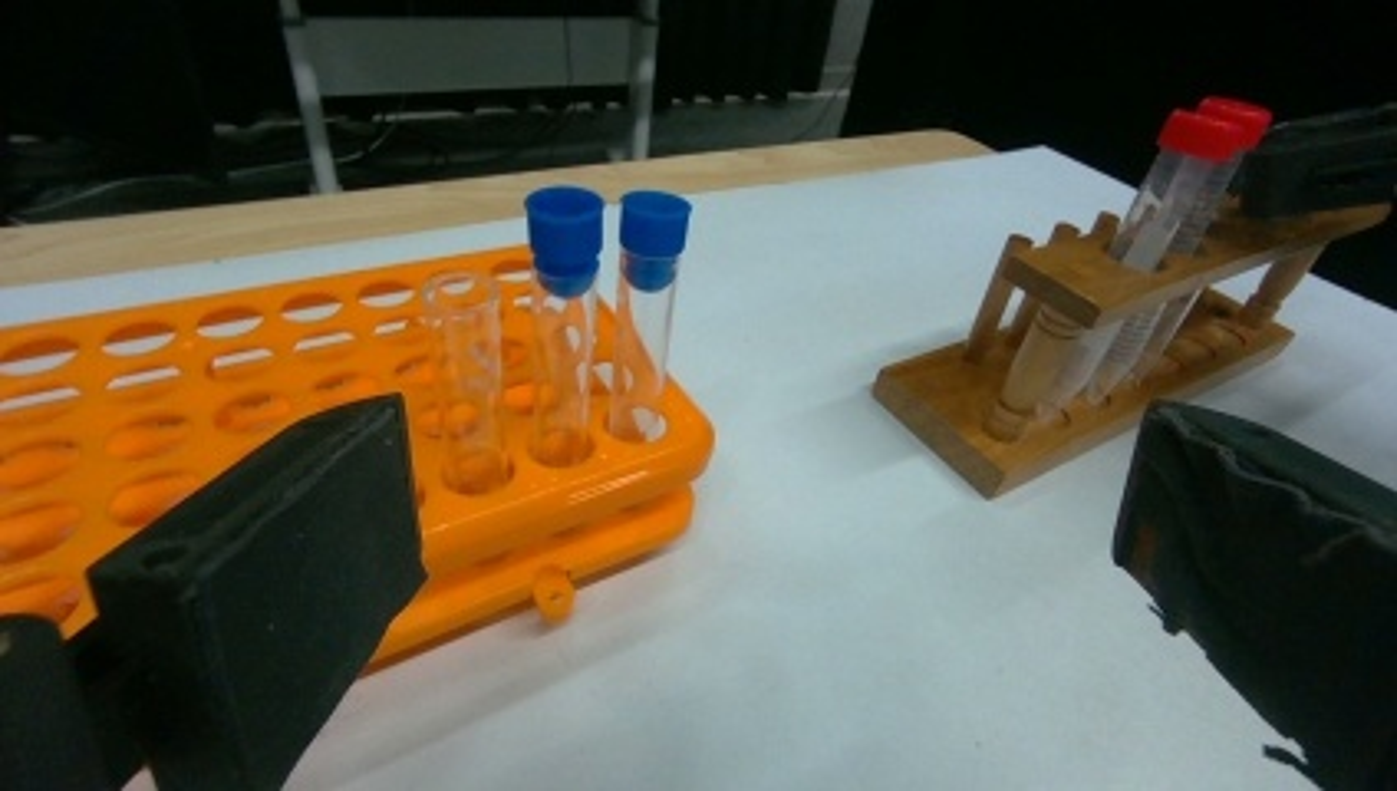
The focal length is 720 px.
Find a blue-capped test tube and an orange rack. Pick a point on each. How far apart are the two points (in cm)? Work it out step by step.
Blue-capped test tube: at (654, 209), depth ≈ 16.2 cm
Orange rack: at (146, 390), depth ≈ 18.9 cm
Offset across the image ≈ 14.3 cm
Depth offset = 18.9 − 16.2 = 2.7 cm
Distance = √(offset across the image² + depth offset²) = √(14.3² + 2.7²) = 14.6 cm
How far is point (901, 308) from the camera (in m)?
0.367
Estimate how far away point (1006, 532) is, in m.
0.256
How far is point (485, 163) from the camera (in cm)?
186.9
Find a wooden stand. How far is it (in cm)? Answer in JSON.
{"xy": [963, 393], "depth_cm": 29.2}
